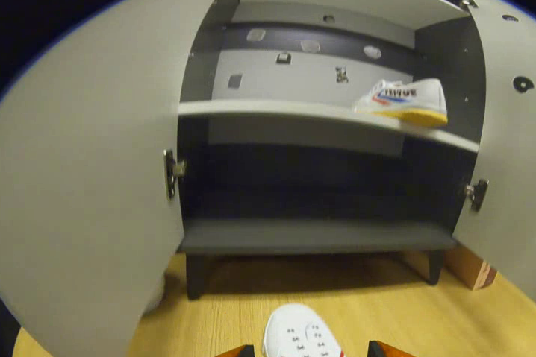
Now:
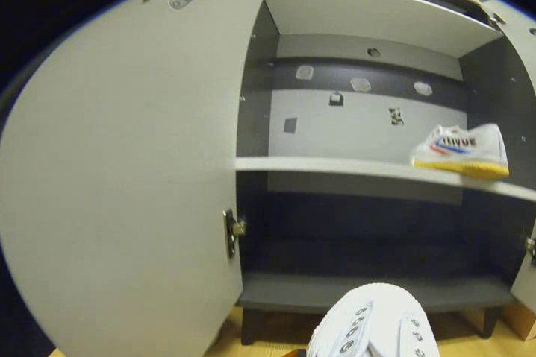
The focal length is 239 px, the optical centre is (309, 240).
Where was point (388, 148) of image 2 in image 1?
[330, 102]
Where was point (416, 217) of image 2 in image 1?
[357, 168]
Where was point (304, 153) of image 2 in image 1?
[248, 106]
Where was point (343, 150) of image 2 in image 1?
[285, 103]
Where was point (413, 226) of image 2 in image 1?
[354, 177]
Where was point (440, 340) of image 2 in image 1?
[386, 287]
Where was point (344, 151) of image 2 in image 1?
[287, 104]
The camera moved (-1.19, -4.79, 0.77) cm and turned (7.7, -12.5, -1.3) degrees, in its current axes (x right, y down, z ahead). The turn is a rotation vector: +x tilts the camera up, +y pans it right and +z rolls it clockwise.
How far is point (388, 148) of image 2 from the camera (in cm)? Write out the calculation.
Match in image 1: (330, 102)
Lens distortion: too large to triangulate
Depth by eye ≈ 37.7 cm
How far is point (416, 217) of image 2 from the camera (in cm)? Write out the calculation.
Match in image 1: (357, 168)
Lens distortion: too large to triangulate
Depth by eye ≈ 43.1 cm
